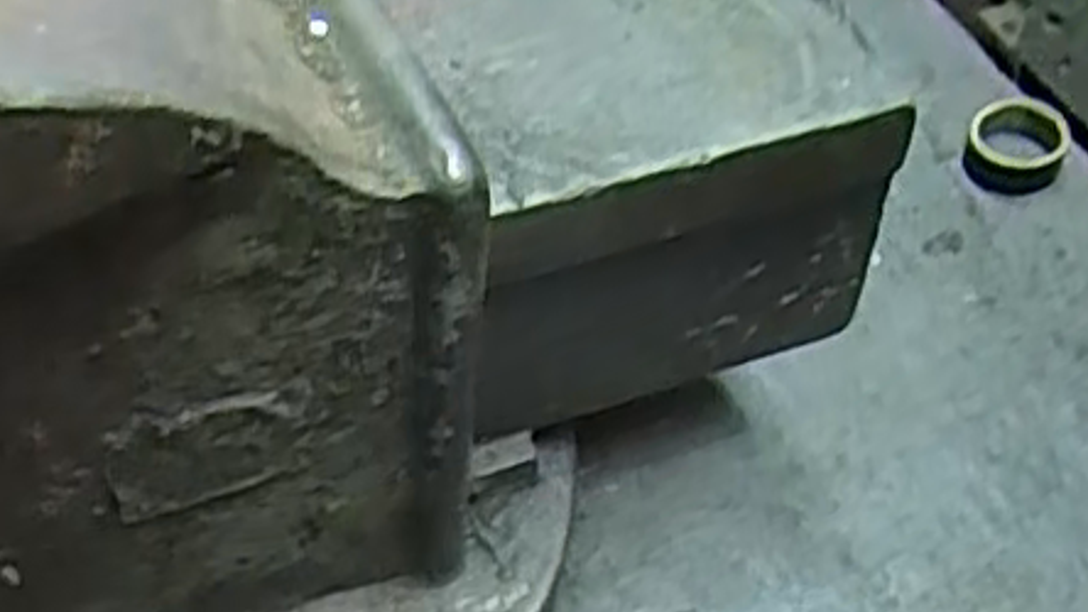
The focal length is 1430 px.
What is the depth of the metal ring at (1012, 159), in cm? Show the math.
Endpoints: (964, 145), (1070, 145)
Real size ~ 4.4 cm
Apparent size = 1070 - 964 = 106 px
Distance = focal length * real size / apparent size = 1430 * 4.4 / 106 = 59.4 cm
